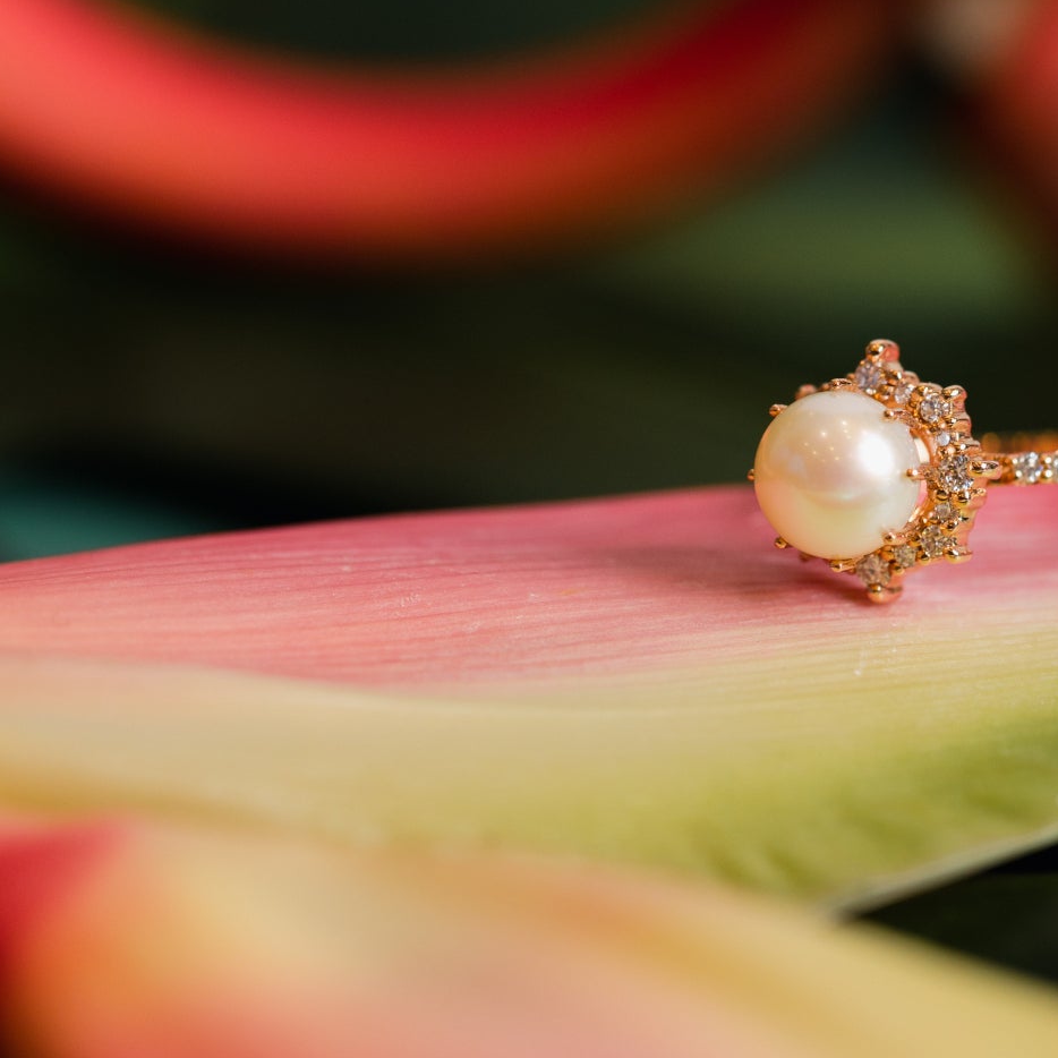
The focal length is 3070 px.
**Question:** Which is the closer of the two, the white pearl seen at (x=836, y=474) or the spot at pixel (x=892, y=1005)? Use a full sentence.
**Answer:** When the white pearl seen at (x=836, y=474) and the spot at pixel (x=892, y=1005) are compared by distance to the camera, the closer is the spot at pixel (x=892, y=1005).

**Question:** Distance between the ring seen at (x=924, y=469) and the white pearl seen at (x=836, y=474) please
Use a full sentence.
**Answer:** The 3D distance between the ring seen at (x=924, y=469) and the white pearl seen at (x=836, y=474) comes to 0.006m.

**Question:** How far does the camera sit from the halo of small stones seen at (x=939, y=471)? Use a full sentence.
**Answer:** The distance from the camera to the halo of small stones seen at (x=939, y=471) is 0.139m.

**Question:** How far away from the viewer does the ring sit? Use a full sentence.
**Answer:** Relative to the camera, the ring sits at a depth of 0.139m.

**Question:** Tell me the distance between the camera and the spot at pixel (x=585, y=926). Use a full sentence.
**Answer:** The range from the camera to the spot at pixel (x=585, y=926) is 0.096m.

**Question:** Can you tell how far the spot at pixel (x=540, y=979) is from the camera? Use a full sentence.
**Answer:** Seen from the camera, the spot at pixel (x=540, y=979) lies at a depth of 0.094m.

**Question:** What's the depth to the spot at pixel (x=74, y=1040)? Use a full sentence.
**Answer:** The distance from the camera to the spot at pixel (x=74, y=1040) is 0.094m.

